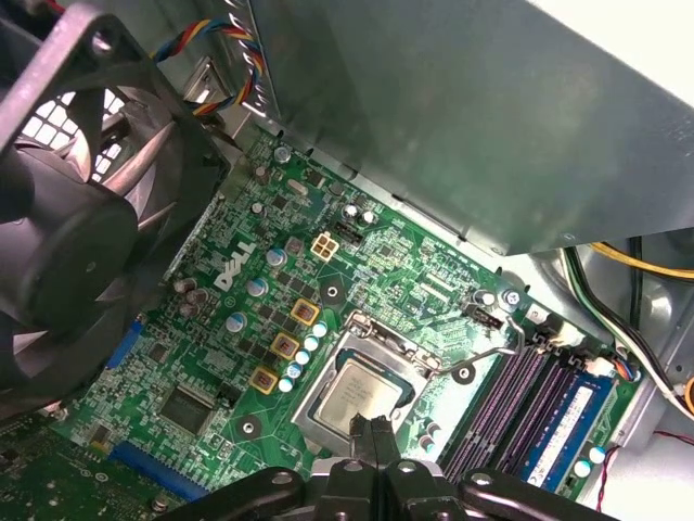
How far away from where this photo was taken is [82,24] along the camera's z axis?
64 mm

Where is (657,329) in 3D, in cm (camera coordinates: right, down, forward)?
(16.6, 3.4, 22.7)

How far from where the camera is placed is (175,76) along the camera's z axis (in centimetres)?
15.8

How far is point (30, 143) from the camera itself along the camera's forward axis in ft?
0.325

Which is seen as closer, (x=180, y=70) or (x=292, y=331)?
(x=180, y=70)

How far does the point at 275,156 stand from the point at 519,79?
140 mm

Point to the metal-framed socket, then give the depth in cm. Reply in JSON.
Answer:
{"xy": [374, 345], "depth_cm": 20.3}

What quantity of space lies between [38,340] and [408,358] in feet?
0.477

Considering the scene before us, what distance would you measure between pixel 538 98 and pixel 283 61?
0.300 ft

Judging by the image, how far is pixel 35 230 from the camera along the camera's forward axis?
0.297ft

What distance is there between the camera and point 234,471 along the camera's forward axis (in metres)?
0.201

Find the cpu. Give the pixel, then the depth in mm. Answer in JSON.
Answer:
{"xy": [349, 398], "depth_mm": 200}

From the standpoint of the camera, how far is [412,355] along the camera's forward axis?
20.3cm

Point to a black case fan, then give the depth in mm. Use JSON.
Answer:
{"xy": [76, 217], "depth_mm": 96}

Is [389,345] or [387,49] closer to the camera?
[387,49]

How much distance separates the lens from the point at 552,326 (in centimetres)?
19.3

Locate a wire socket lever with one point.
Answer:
(501, 350)

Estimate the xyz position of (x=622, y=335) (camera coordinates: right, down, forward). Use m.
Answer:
(0.135, 0.034, 0.209)

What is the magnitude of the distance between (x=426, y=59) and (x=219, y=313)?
14.9cm

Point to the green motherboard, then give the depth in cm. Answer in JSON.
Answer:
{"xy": [358, 262], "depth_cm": 20.9}

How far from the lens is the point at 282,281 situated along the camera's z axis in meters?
0.206

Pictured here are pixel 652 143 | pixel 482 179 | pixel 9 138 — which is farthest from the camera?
pixel 482 179
